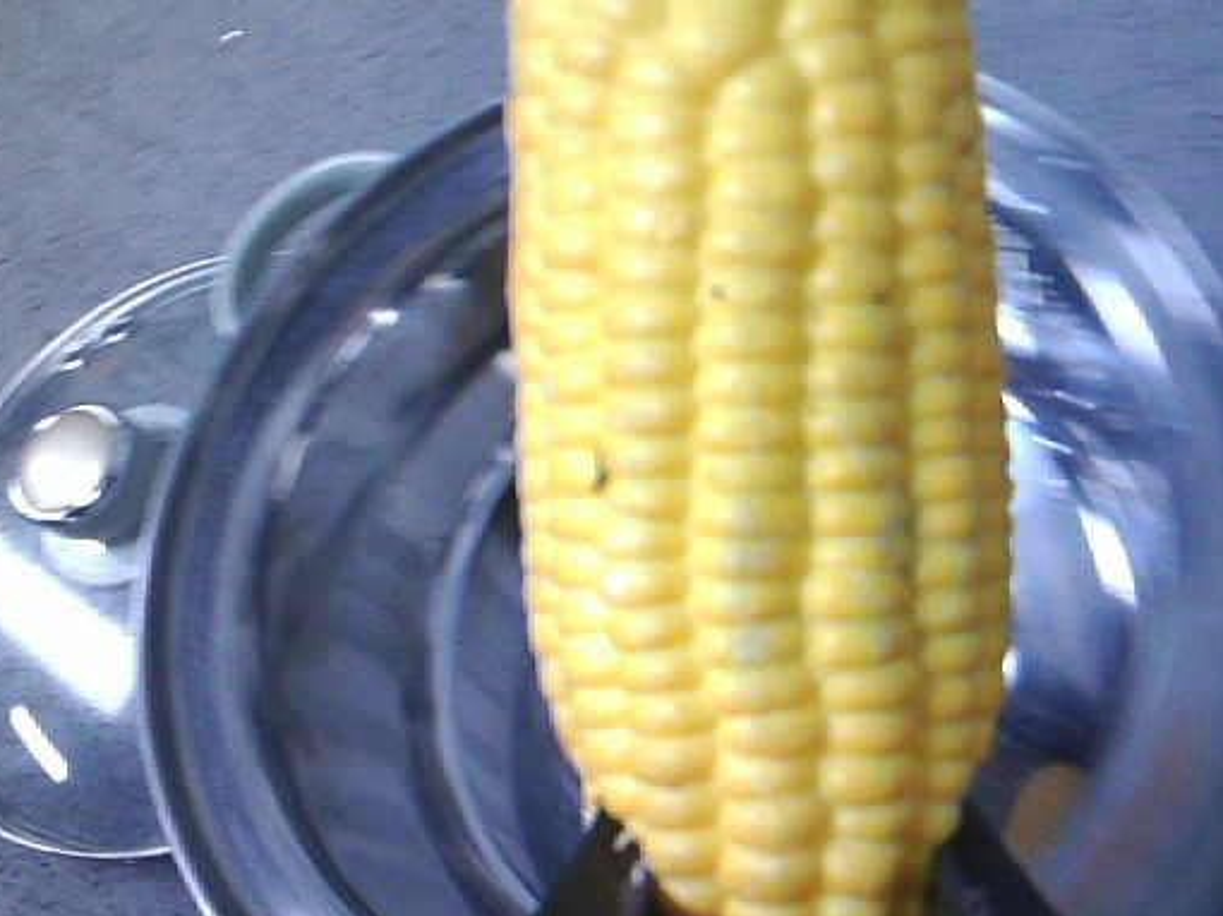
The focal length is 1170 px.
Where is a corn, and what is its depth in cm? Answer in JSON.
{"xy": [756, 483], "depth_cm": 8.9}
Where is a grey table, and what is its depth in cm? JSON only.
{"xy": [128, 145], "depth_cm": 53.6}
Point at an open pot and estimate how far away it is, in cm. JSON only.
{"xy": [368, 600], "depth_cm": 30.1}
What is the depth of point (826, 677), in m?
0.09
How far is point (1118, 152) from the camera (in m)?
0.41
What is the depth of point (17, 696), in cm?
40.3
